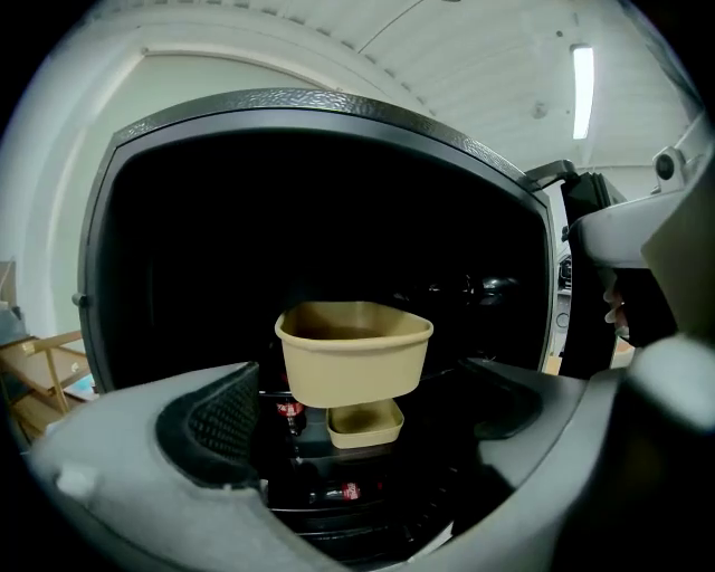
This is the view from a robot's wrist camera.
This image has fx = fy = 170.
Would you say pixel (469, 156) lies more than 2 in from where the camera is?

Yes.

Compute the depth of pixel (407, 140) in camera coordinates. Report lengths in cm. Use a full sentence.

In this image, the depth of pixel (407, 140) is roughly 7.6 cm.

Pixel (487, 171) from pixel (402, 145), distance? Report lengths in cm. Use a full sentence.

A string stretched from pixel (487, 171) to pixel (402, 145) would measure 6.5 cm.

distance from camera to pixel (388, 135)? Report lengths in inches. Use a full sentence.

Pixel (388, 135) lies at roughly 2.9 in from the camera.

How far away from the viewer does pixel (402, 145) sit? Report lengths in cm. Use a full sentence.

Pixel (402, 145) appears at a camera distance of 7.6 cm.

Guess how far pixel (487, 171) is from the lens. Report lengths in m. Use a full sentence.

The camera is separated from pixel (487, 171) by 0.087 m.

